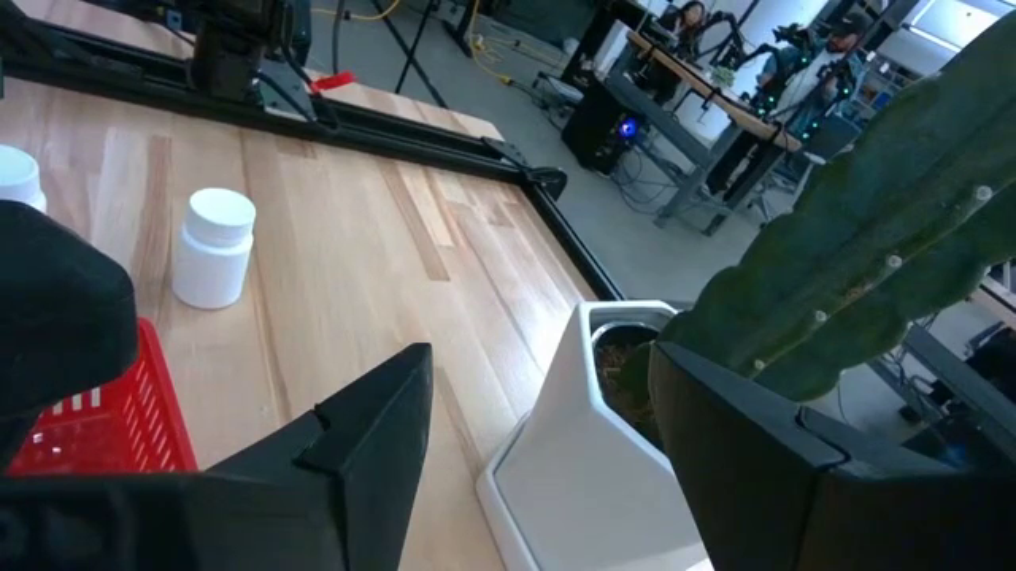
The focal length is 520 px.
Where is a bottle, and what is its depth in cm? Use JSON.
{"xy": [216, 232], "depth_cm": 29.8}
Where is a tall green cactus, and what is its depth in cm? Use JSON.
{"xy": [894, 235], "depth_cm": 18.3}
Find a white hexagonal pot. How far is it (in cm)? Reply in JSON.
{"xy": [583, 502], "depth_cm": 25.1}
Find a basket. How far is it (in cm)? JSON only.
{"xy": [111, 430], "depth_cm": 25.1}
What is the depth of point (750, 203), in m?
3.890
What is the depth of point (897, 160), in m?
0.187
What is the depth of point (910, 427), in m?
2.661
